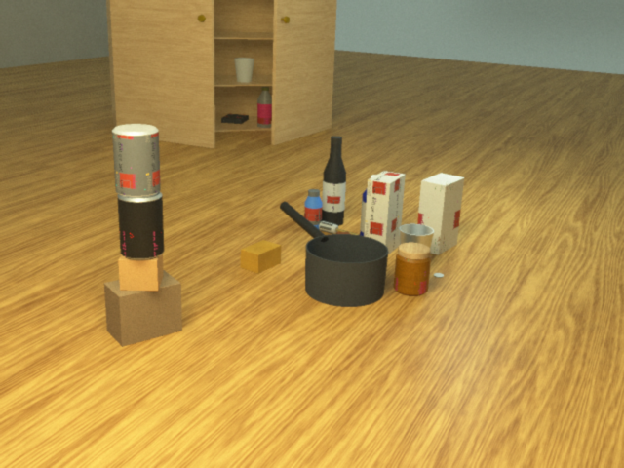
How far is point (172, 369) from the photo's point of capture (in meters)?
1.20

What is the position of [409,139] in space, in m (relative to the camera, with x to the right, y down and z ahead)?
(0.394, -0.382, 2.965)

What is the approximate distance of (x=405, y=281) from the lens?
149.7 centimetres

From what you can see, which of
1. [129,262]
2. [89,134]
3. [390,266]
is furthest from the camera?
[89,134]

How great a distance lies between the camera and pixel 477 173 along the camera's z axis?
2.50 meters

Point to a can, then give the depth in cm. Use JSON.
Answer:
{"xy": [136, 160], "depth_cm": 117.6}

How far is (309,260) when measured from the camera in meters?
1.47

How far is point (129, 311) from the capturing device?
4.103ft

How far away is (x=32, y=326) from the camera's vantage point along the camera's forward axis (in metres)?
1.32

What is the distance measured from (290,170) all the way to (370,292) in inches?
41.60

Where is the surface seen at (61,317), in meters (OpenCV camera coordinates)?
(-0.467, 0.156, 1.362)

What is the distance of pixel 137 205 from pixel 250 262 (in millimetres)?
440

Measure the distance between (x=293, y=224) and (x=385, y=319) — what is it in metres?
0.57

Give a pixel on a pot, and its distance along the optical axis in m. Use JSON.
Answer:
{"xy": [341, 276], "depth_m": 1.426}

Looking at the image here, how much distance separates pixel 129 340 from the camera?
126.8cm

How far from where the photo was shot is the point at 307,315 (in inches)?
55.43

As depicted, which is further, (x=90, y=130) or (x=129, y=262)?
(x=90, y=130)

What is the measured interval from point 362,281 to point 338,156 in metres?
0.52

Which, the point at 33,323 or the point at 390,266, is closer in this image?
the point at 33,323
